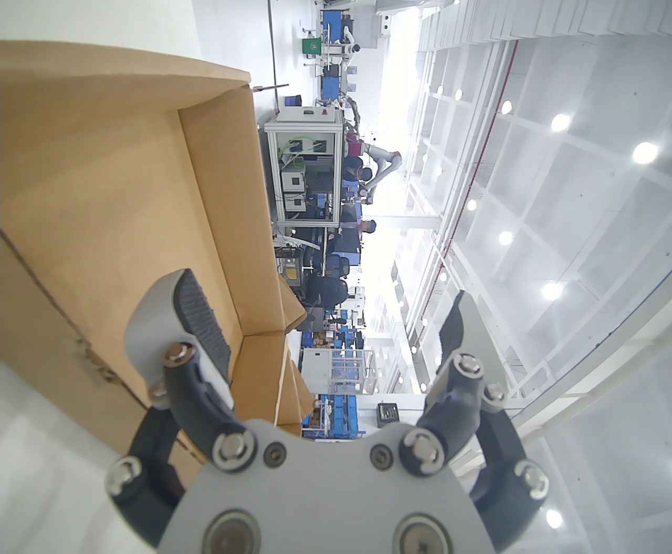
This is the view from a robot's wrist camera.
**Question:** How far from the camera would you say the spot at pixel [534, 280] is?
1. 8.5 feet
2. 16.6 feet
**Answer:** 1. 8.5 feet

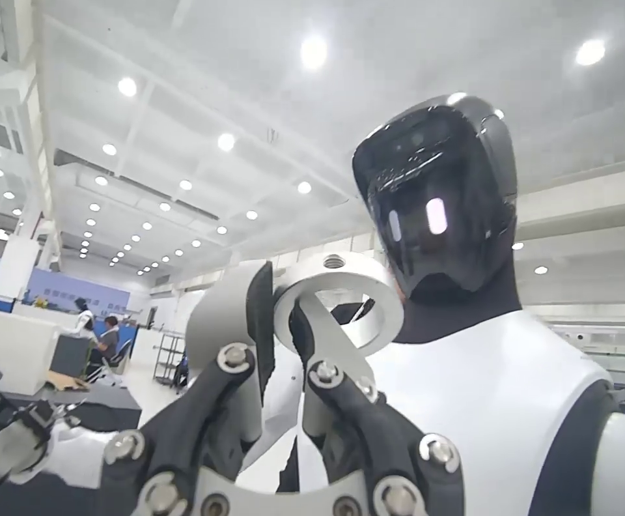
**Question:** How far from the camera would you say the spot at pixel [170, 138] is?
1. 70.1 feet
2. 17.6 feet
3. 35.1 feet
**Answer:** 2. 17.6 feet

